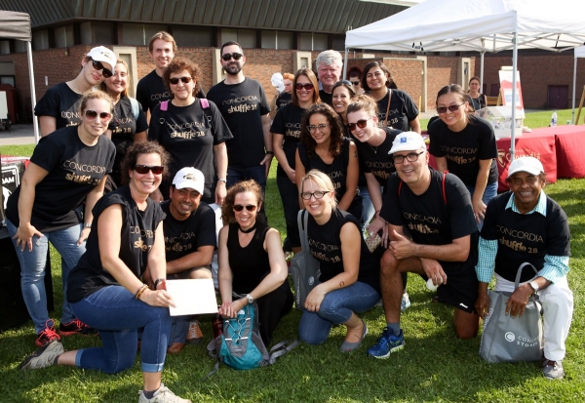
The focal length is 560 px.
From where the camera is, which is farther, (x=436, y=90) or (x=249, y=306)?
(x=436, y=90)

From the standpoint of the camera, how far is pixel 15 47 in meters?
28.8

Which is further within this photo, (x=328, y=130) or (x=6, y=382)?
(x=328, y=130)

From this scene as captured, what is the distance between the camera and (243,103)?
5.29 meters

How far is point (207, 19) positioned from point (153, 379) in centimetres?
2456

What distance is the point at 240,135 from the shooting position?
5348 millimetres

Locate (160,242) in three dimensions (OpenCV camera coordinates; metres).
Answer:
(-0.85, 0.26, 3.60)

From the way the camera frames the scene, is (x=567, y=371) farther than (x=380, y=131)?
No

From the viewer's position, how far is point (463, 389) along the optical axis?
3410 mm

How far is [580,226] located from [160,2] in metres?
21.4

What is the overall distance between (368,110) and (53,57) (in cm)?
2448

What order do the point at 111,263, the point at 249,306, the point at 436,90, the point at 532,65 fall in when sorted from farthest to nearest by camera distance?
the point at 532,65, the point at 436,90, the point at 249,306, the point at 111,263

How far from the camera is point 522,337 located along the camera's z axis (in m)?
3.54

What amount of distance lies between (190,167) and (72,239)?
3.32ft

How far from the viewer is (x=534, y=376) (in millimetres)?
3500

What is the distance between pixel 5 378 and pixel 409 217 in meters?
2.91

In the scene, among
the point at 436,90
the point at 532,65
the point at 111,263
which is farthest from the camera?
the point at 532,65

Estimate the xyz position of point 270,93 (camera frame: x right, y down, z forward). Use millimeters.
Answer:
(-1111, -5481, 28453)

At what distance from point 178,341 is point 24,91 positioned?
2749 centimetres

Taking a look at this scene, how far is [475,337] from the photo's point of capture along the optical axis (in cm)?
409

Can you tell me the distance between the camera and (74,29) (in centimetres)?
2403

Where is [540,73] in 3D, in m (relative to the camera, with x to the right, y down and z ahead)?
(19.65, -10.12, 44.50)

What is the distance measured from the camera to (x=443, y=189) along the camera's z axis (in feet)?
12.4
